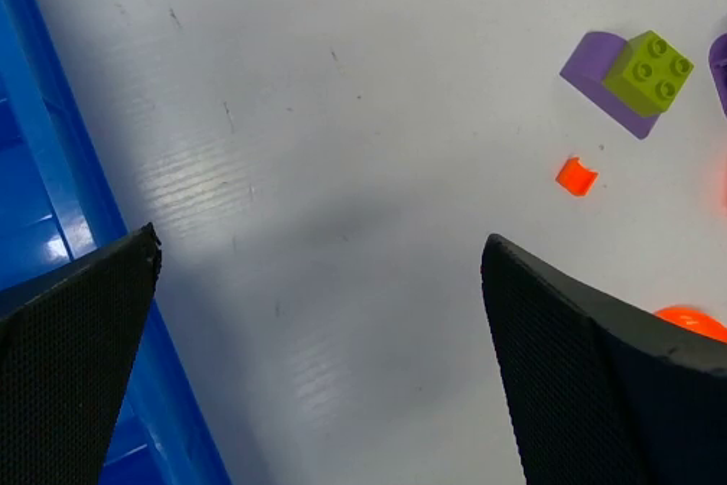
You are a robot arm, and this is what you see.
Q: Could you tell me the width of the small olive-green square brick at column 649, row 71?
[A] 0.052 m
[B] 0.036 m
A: [B] 0.036 m
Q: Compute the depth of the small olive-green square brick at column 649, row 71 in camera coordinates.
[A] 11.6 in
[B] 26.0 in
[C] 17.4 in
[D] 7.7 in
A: [A] 11.6 in
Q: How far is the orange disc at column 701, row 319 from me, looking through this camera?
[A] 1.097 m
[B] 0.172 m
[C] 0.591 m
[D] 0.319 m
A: [D] 0.319 m
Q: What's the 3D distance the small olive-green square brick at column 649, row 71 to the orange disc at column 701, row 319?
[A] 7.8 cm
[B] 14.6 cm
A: [B] 14.6 cm
